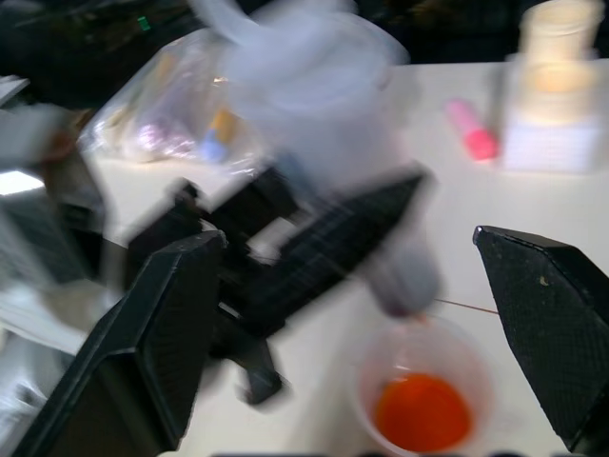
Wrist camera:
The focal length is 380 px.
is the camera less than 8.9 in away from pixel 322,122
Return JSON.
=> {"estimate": true}
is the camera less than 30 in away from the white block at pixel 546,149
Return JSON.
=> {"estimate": true}
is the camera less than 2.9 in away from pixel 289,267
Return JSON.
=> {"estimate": false}
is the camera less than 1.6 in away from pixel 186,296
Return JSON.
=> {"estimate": false}
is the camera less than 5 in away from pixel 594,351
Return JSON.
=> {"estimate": true}
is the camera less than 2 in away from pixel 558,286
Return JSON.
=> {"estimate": false}
